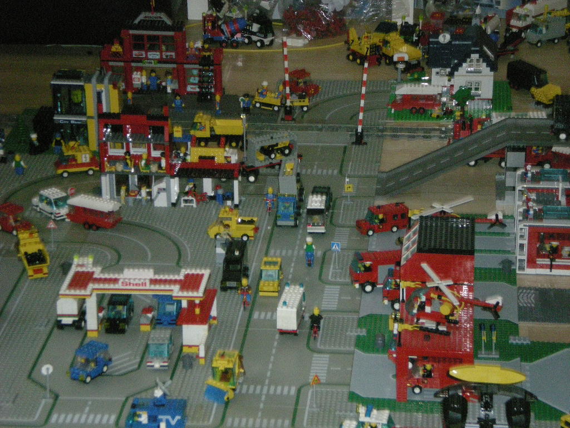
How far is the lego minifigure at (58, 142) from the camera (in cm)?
378.5
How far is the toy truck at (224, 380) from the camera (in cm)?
282.1
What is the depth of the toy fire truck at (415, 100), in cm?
398.7
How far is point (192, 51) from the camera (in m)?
4.121
